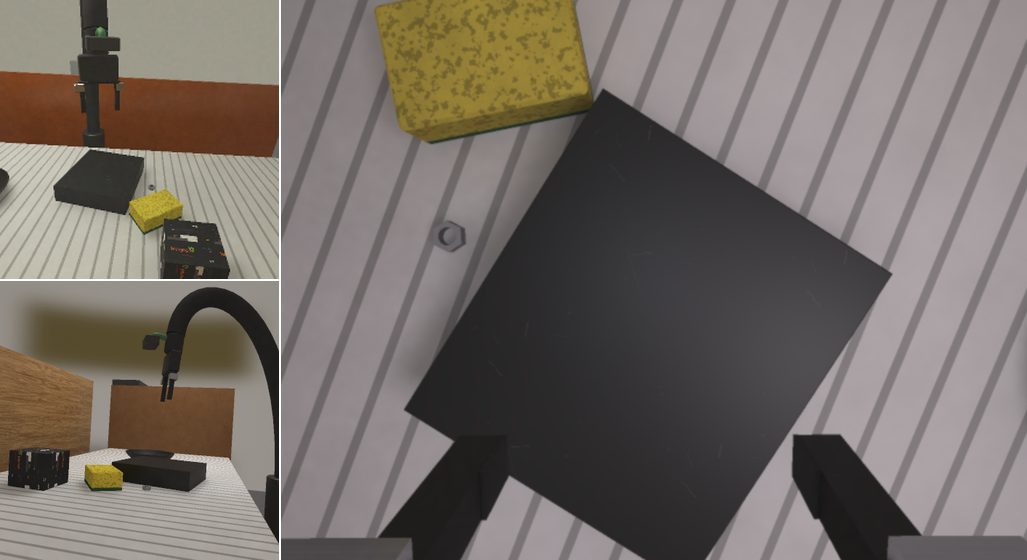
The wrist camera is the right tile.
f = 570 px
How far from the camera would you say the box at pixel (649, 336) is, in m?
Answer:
I'd say 0.297m.
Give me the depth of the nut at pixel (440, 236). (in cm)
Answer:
I'd estimate 33.5cm.
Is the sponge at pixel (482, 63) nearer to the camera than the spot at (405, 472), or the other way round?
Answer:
The sponge at pixel (482, 63) is the nearer one.
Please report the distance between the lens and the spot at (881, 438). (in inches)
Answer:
Roughly 13.6in.
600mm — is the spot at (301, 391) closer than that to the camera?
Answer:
Yep.
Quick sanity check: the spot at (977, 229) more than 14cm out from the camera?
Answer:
Yep.
